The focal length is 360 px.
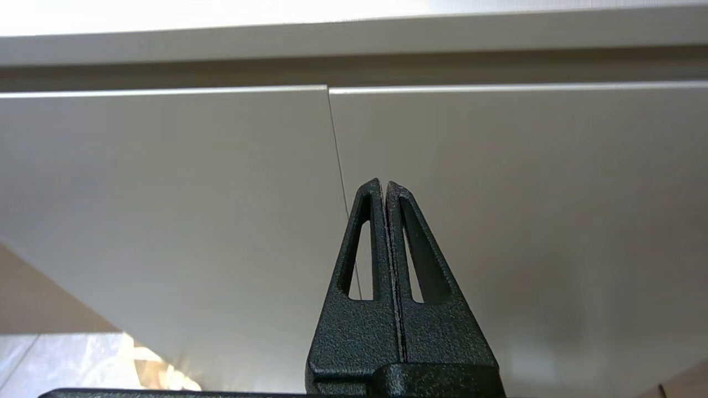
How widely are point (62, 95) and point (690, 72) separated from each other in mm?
495

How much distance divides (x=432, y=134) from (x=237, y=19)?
173 mm

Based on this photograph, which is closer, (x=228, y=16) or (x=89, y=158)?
(x=228, y=16)

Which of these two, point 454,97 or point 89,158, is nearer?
point 454,97

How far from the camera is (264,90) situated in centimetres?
28.8

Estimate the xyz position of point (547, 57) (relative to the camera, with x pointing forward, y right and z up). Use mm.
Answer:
(253, 137, 105)

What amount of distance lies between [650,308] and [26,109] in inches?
28.83

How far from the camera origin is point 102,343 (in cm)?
118.9

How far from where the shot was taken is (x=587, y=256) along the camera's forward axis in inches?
15.65

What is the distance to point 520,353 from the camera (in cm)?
61.0

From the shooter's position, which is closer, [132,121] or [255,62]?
[255,62]

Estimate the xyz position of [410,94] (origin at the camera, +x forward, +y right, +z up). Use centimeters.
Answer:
(27.6, 4.3, 8.5)

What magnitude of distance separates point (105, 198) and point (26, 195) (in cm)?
10.4

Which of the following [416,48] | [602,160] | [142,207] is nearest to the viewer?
[416,48]

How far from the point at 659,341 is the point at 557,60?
0.51m

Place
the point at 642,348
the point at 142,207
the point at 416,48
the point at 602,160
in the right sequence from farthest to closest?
the point at 642,348 > the point at 142,207 > the point at 602,160 > the point at 416,48

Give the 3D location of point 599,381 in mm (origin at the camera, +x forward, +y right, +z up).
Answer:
(665, 458, -330)

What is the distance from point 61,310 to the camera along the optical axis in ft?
3.67

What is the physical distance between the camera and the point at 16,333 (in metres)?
1.25

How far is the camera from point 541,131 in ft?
0.94

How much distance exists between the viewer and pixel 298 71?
0.912ft

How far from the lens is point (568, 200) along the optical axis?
337 mm

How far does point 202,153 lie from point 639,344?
2.179 ft
